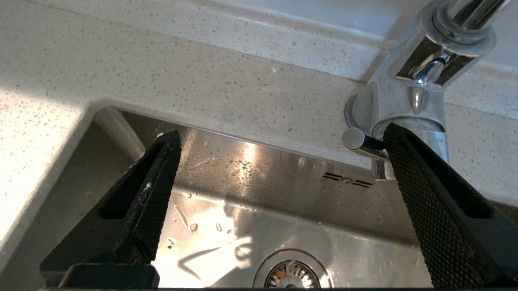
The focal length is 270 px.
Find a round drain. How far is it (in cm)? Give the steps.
Pixel: (290, 270)
Endpoints: (259, 268), (324, 268)
Span in pixels = 324 - 259 = 65 px
Real span ~ 9.5 cm
Depth = focal length * real span / span in pixels = 270 * 9.5 / 65 = 39.5 cm
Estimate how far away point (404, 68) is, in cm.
19.8
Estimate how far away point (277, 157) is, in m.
0.270
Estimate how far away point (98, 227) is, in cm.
7.6
